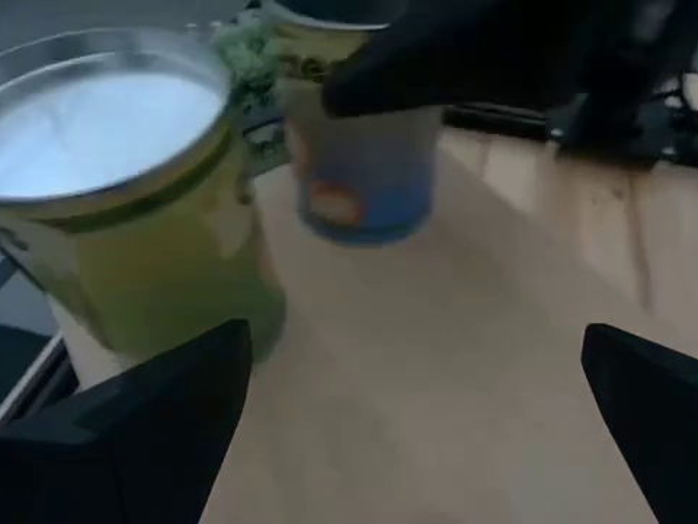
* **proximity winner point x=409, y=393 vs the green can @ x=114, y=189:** green can @ x=114, y=189
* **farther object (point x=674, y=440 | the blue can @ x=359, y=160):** blue can @ x=359, y=160
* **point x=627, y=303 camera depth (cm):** 18.3
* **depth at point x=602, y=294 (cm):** 18.6
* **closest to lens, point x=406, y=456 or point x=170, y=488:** point x=170, y=488
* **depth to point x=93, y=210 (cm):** 10.0
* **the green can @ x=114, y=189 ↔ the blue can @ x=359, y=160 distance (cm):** 10.0
